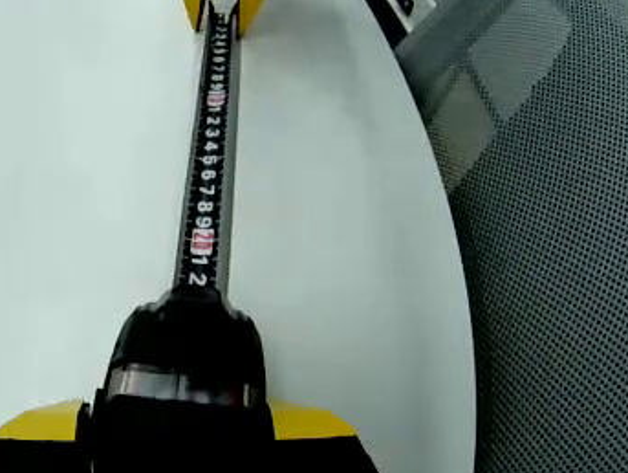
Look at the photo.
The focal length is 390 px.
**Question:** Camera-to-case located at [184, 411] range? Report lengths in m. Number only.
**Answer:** 0.077

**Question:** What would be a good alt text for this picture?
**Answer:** A black tape measure with white and red markings stretched out across a white tabletop, with grey mesh fabric to the right.

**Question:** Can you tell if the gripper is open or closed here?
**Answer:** Not for certain, because yellow parts show at both the top and bottom of the view and it isn't clear how tightly they are holding anything.

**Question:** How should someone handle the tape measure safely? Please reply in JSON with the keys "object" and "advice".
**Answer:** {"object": "tape measure", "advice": "Hold the case steady, guide the blade back in slowly, and keep fingers away from its edges."}

